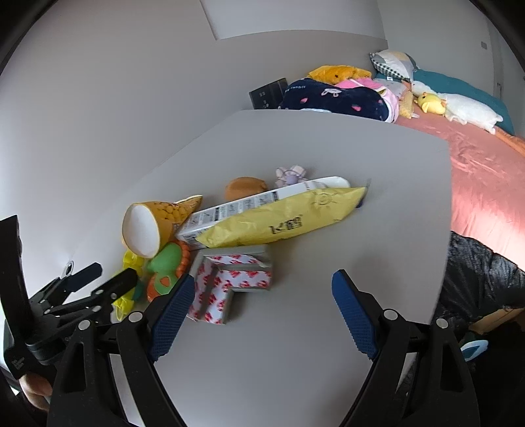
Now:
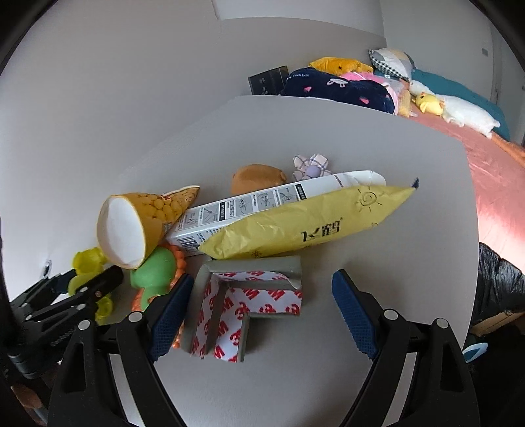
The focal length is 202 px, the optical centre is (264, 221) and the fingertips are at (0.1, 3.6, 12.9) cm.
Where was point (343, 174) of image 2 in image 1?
[311, 181]
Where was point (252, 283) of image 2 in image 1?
[235, 266]
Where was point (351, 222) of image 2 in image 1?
[312, 218]
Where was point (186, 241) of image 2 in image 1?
[190, 237]
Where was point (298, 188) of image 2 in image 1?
[274, 194]
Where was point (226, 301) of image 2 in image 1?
[216, 279]
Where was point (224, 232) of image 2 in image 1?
[214, 228]
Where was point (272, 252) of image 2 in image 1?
[251, 242]
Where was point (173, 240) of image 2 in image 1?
[180, 236]
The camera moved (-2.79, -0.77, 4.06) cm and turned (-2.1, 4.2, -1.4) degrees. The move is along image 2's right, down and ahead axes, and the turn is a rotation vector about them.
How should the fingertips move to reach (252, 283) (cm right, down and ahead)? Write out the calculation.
Same point in image 1: (235, 266)
Lens distortion: small
Without the rotation = (235, 266) rotated by (2.1, -4.2, 1.4) degrees = (219, 258)
Disparity in x = 219 - 252 = -33 px
Pixels from centre = 219 - 264 = -45 px
Depth = (focal length × move right - pixels from centre × move ahead) / disparity = (202 × (-2.79) - (-45) × 4.06) / (-33) = (-563.58 - (-182.7)) / (-33) = -380.88 / (-33) = 11.5 cm
Right of the camera = (x - centre x) × depth / focal length = (252 - 264) × 11.5 / 202 = -0.7 cm
Down from the camera = (y - centre y) × depth / focal length = (283 - 221) × 11.5 / 202 = 3.5 cm
From the fingertips = (right, down, depth) - fingertips = (-0.7, 3.5, 11.5) - (0.1, 3.6, 12.9) = (-0.8, -0.1, -1.4) cm
Would closing now pinch that exact spot? yes
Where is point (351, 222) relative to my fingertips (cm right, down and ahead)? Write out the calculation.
Same point in image 1: (312, 218)
Lens distortion: too large to triangulate
Estimated depth ≈ 11.4 cm
Right of the camera ≈ 5.3 cm
Down from the camera ≈ 0.0 cm
From the fingertips = (right, down, depth) - fingertips = (5.3, 0.0, 11.4) - (0.1, 3.6, 12.9) = (5.2, -3.6, -1.5) cm
Would closing now pinch that exact spot? no
